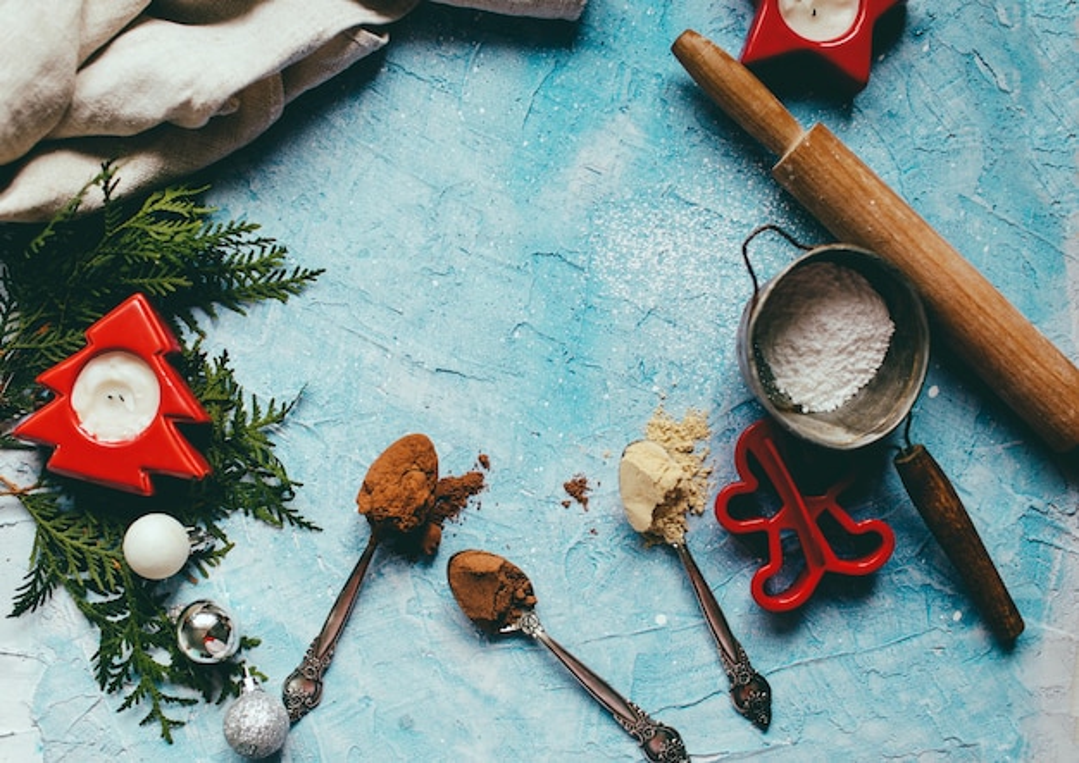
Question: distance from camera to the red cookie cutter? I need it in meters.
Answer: 0.666

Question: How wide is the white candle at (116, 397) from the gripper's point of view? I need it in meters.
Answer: 0.040

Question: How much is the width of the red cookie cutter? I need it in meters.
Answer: 0.073

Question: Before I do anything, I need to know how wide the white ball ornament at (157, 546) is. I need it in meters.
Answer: 0.029

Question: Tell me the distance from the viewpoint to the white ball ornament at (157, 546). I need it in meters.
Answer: 0.644

